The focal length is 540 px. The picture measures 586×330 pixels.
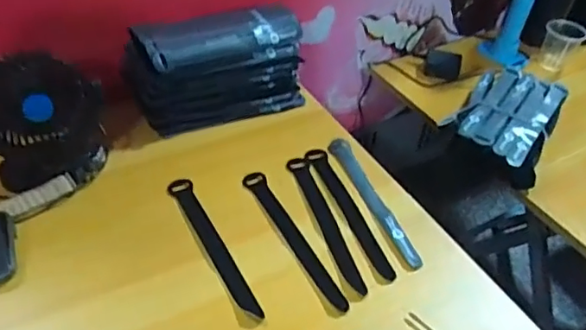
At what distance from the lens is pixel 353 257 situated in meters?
0.547

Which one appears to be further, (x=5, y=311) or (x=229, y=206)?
(x=229, y=206)

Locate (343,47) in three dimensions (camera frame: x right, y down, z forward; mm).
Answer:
(82, -191, 870)

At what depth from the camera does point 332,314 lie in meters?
0.492

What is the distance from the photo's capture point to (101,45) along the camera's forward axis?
75.4cm

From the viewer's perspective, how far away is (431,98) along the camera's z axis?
82.7 centimetres

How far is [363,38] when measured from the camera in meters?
0.877

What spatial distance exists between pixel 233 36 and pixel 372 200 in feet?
0.874

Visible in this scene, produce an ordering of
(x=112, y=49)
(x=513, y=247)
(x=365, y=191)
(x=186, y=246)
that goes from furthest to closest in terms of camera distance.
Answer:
(x=513, y=247) → (x=112, y=49) → (x=365, y=191) → (x=186, y=246)

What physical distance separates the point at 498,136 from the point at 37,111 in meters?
0.544

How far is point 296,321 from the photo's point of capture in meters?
0.485

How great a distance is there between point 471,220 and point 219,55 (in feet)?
3.080

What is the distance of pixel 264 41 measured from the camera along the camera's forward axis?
2.236ft

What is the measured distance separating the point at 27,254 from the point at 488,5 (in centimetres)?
89.8

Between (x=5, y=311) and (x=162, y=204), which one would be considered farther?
(x=162, y=204)

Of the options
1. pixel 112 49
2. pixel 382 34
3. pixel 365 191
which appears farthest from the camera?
pixel 382 34

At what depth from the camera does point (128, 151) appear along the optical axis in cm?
63.2

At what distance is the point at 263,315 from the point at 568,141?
0.679m

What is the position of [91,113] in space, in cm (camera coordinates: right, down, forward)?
(-22.2, -5.7, 59.2)

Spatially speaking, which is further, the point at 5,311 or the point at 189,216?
the point at 189,216

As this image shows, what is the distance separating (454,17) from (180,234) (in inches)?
25.74

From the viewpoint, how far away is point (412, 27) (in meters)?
0.914

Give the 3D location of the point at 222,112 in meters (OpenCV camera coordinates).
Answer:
(-0.089, -0.066, 0.681)
